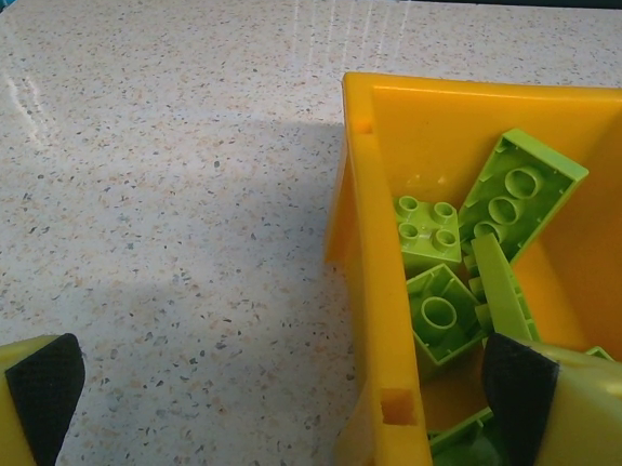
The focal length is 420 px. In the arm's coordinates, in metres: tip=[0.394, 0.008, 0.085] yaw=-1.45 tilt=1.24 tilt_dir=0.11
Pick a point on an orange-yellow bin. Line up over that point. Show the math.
Orange-yellow bin: pixel (422, 135)
Going straight down, the gripper lands at: (274, 450)
Offset right in the picture ≈ 0.056 m
Offset up in the picture ≈ 0.100 m
Picture right, in the arm's axes = (cos(yaw), sin(yaw)) = (cos(-1.45), sin(-1.45)) = (0.121, -0.993)
Picture up, in the arm's axes = (-sin(yaw), cos(yaw)) = (0.993, 0.121)
Move = offset right * picture right + offset up * picture up = 0.056 * (0.121, -0.993) + 0.100 * (0.993, 0.121) = (0.106, -0.044) m
New position = tip + move = (0.394, 0.008) + (0.106, -0.044) = (0.500, -0.036) m
Distance to move = sqrt(0.106^2 + (-0.044)^2) = 0.115 m
Lined up before the move (within 0.02 m)? 0.115 >= 0.02, so no
